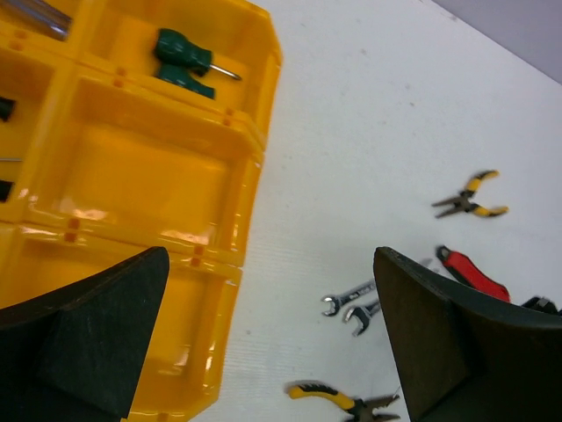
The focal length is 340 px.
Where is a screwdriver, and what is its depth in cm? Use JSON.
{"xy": [174, 48], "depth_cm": 32.6}
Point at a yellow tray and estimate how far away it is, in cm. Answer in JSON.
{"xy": [137, 163], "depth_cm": 32.7}
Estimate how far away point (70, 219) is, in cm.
23.1
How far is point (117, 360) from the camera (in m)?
0.105
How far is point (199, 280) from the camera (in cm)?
33.1
